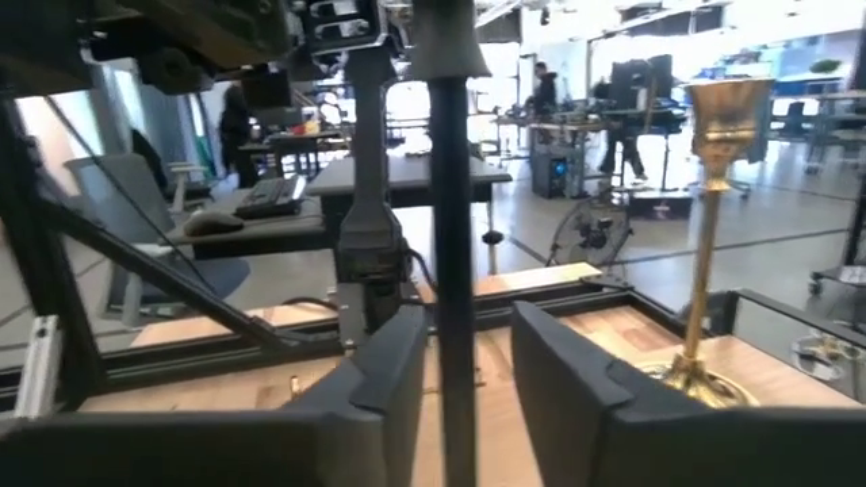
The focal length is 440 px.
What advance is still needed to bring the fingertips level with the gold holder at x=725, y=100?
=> 3.4 in
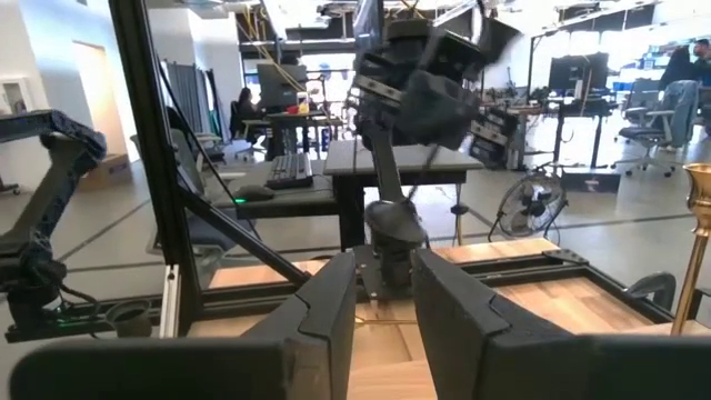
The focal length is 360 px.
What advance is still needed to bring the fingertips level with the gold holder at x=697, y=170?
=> 4.9 in
